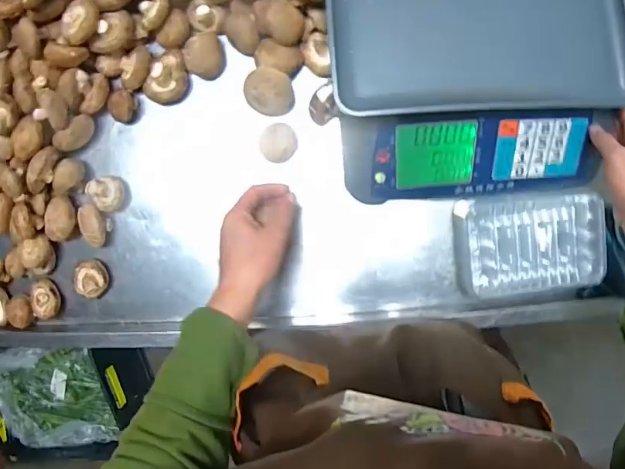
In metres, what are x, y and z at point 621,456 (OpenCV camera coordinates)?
(0.245, 0.186, 0.297)

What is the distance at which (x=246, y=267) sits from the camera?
0.442m

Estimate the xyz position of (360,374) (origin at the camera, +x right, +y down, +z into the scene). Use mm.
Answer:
(39, 120, 394)

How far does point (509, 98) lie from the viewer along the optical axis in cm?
43.6

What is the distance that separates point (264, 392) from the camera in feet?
1.481

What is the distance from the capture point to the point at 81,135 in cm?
55.2

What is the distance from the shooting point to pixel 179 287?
0.599 meters

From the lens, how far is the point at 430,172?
20.40 inches

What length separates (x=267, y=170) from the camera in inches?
82.91

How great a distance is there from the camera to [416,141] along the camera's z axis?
0.490 m

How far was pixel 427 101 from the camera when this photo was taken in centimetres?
44.1

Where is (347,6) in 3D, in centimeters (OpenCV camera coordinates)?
(2.6, -22.8, 43.6)
